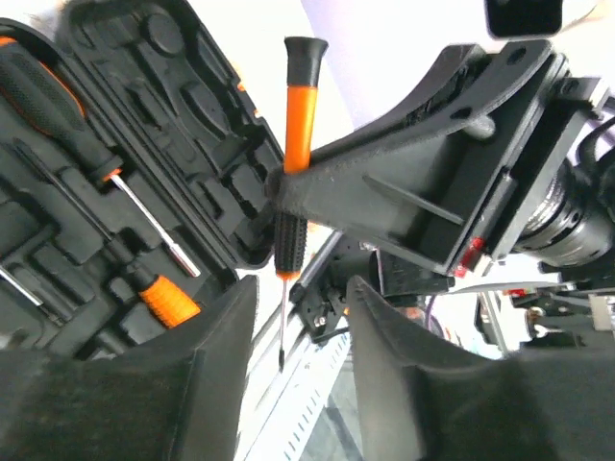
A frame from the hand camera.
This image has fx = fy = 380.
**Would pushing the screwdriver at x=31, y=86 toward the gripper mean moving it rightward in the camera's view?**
Yes.

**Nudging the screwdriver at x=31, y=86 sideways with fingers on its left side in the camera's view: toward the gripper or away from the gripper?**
Toward the gripper.

